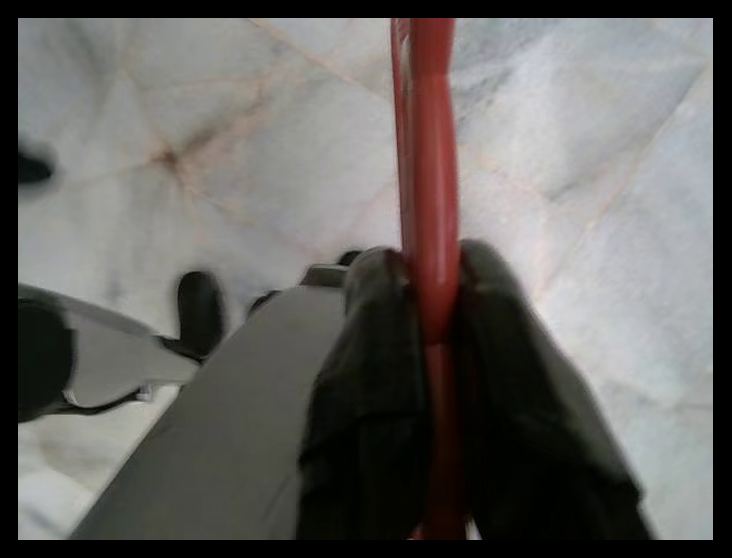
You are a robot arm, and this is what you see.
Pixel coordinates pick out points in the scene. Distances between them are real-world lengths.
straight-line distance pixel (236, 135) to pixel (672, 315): 25.4 inches
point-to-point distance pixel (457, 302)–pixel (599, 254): 23.8 inches
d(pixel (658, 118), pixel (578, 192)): 5.2 inches
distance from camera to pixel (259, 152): 23.5 inches
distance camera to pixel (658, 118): 22.2 inches
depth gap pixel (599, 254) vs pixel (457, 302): 20.6 inches
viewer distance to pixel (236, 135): 23.4 inches
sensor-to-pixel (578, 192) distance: 22.9 inches
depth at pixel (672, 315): 23.7 inches
